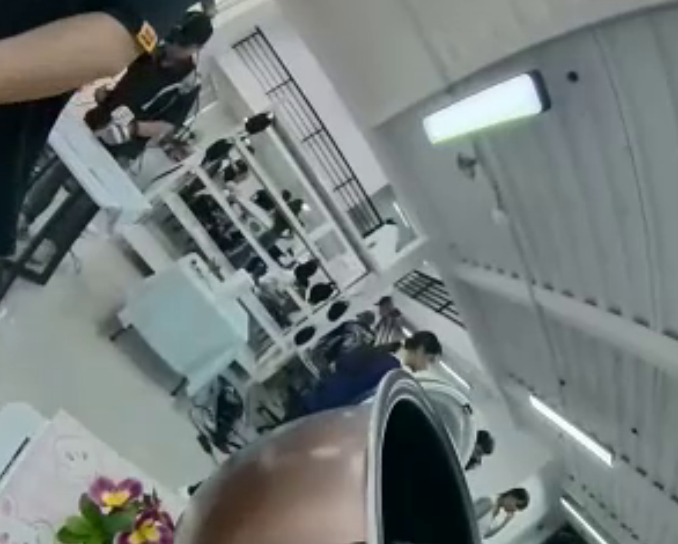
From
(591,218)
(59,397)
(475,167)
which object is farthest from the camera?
(475,167)

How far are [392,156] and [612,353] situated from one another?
2.907 m

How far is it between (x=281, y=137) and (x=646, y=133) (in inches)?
120.73

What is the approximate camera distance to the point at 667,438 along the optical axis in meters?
1.960

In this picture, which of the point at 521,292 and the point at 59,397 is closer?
the point at 59,397

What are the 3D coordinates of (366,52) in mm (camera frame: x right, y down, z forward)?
(204, -1924, 3000)

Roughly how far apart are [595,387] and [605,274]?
138.2 centimetres

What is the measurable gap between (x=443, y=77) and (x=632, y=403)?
3.004 m

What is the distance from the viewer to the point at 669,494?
2.056m

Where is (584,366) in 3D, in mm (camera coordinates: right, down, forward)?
(2307, 777, 2766)

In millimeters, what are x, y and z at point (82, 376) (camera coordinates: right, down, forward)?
(-1261, 427, 1477)

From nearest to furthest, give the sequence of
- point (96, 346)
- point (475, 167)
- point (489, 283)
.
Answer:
point (96, 346) → point (475, 167) → point (489, 283)

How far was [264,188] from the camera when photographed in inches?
133.62

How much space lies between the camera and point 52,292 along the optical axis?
5.532 ft

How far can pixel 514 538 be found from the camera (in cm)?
335.8

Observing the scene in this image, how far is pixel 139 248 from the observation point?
2937 mm

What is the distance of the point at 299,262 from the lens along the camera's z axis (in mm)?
3507

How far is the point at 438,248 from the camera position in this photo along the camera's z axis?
4076 mm

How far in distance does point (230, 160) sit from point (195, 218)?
0.635 m

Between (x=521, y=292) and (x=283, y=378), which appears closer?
(x=521, y=292)

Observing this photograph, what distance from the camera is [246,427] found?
267.0 centimetres

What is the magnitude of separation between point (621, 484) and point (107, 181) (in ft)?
16.846

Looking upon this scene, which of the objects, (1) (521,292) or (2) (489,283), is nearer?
(1) (521,292)
